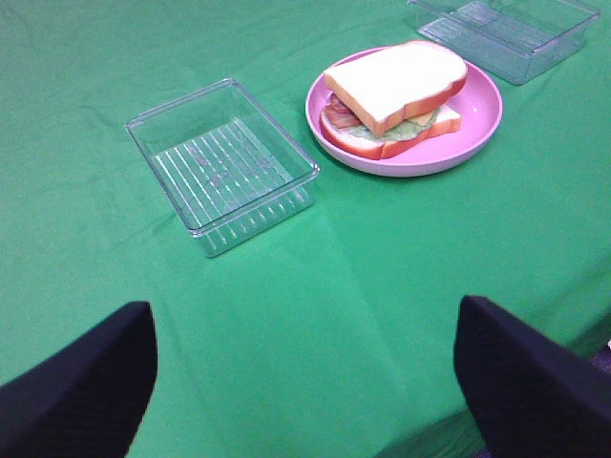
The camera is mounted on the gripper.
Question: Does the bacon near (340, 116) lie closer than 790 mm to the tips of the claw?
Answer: Yes

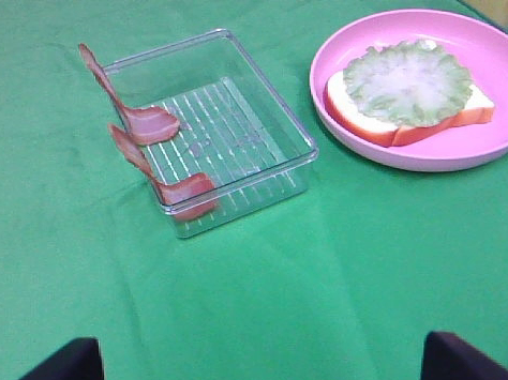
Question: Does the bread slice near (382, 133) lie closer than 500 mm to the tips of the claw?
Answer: Yes

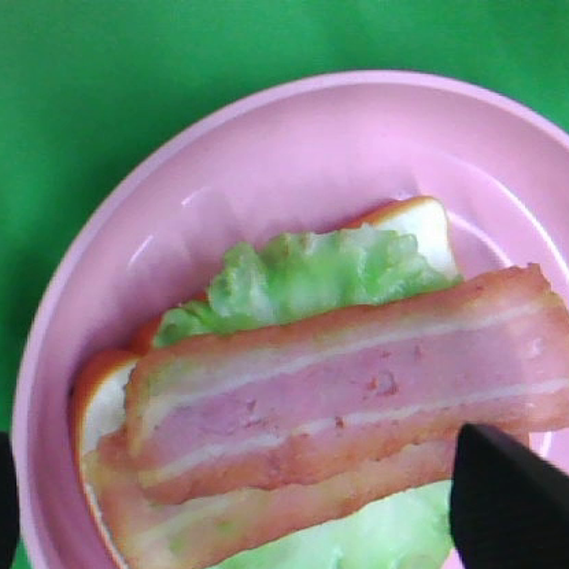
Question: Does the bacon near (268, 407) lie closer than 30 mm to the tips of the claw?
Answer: No

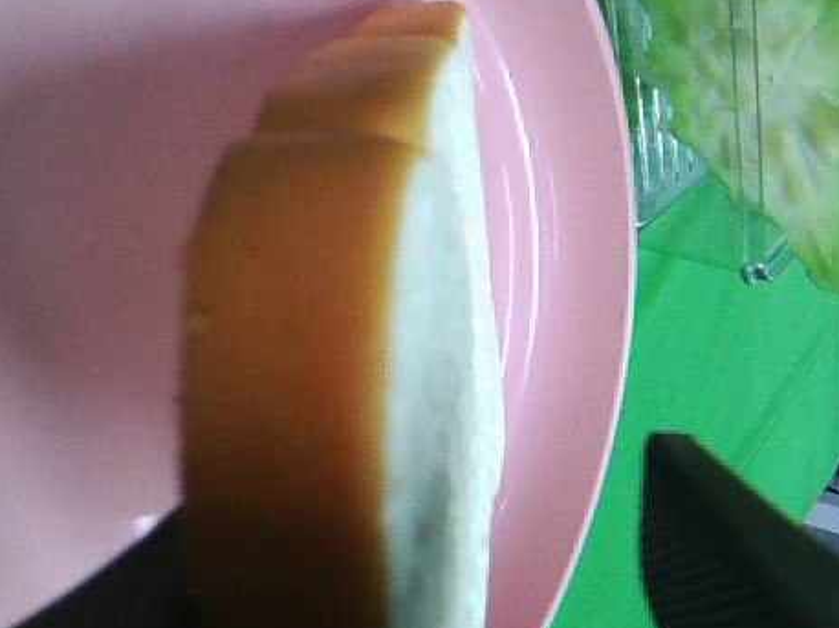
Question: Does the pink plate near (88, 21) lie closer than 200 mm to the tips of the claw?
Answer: Yes

